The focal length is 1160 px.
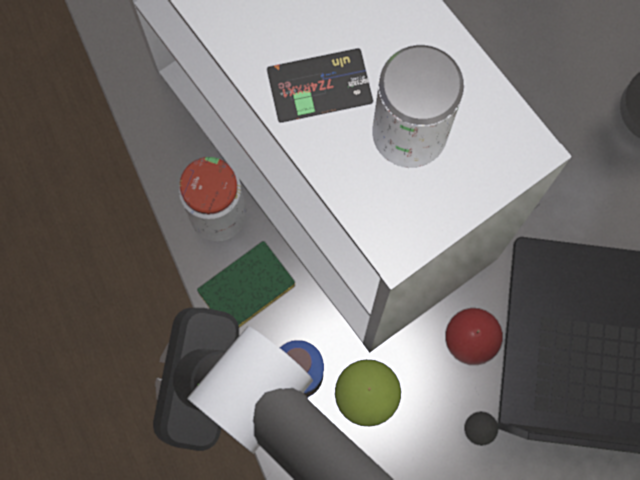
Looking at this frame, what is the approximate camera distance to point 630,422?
1.352 m

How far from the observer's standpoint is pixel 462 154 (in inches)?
39.38

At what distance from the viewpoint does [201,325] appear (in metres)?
0.929

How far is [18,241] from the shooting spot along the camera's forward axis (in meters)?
2.386

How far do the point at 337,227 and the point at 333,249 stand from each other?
2.4 cm

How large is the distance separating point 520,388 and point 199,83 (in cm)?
51.6

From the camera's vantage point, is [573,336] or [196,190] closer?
[196,190]

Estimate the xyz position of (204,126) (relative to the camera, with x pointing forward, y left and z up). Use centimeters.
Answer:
(143.1, 14.3, 14.0)

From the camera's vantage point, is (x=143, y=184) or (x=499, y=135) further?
(x=143, y=184)

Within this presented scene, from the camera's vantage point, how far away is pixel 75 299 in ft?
7.737

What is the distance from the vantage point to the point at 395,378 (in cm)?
131.9

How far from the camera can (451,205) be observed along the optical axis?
38.97 inches

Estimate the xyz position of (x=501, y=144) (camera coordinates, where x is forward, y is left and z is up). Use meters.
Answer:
(1.002, -0.157, 0.083)

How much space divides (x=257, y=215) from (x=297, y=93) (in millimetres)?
424

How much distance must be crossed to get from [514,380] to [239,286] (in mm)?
343

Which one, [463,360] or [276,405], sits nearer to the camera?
[276,405]

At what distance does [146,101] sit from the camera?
4.769ft
